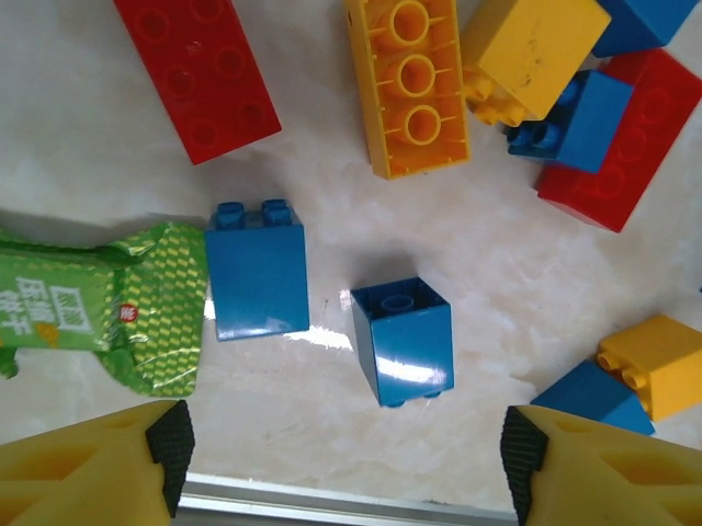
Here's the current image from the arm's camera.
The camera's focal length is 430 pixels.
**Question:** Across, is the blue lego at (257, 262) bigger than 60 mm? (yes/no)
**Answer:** no

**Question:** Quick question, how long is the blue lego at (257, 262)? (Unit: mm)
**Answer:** 44

